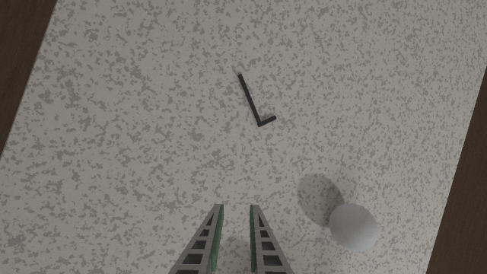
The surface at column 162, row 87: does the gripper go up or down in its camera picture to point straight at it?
up
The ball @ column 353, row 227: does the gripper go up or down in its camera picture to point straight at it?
down
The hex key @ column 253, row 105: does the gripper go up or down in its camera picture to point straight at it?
up
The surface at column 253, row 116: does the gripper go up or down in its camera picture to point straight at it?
up
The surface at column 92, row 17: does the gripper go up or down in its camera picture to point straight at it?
up
